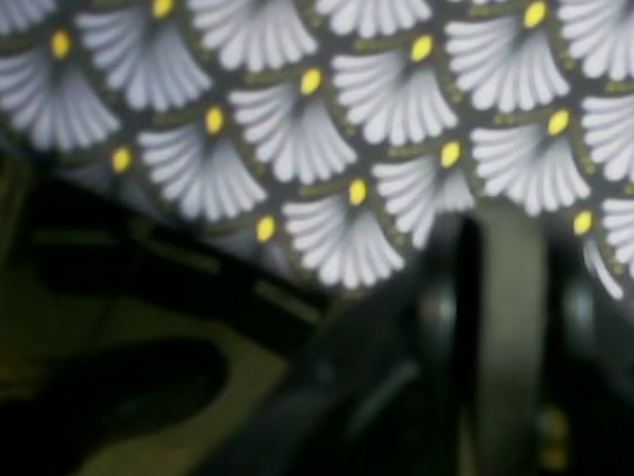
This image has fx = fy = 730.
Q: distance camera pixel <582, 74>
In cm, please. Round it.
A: About 18 cm.
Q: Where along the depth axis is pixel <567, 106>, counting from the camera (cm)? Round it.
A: About 18 cm.
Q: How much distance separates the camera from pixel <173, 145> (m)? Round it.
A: About 0.20 m.
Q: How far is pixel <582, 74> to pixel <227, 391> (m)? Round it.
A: About 0.93 m.
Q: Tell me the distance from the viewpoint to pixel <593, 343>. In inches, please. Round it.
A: About 3 in.
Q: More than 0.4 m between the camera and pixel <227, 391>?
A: Yes.
